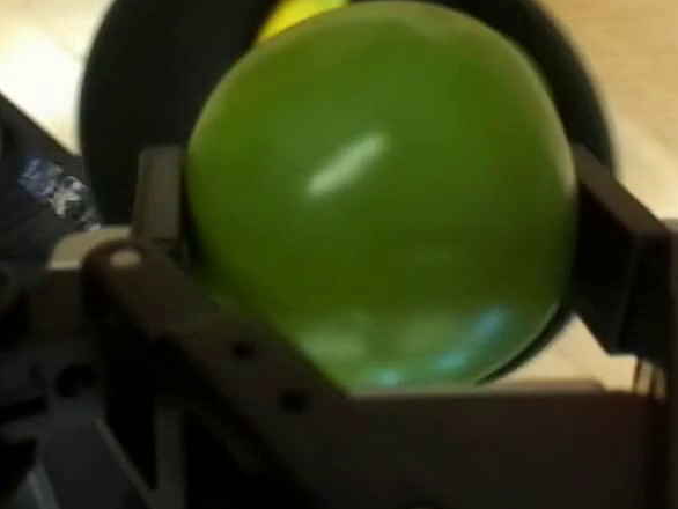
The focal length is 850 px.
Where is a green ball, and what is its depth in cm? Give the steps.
Pixel: (381, 175)
Endpoints: (188, 201), (574, 187)
Size in the image = √((574 - 188)² + (201 - 187)²) = 386 px
True size ≈ 6.4 cm
Depth = focal length · true size / size in the image = 850 · 6.4 / 386 = 14.1 cm
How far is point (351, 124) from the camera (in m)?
0.130
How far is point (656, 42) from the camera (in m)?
0.281
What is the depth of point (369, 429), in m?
0.079
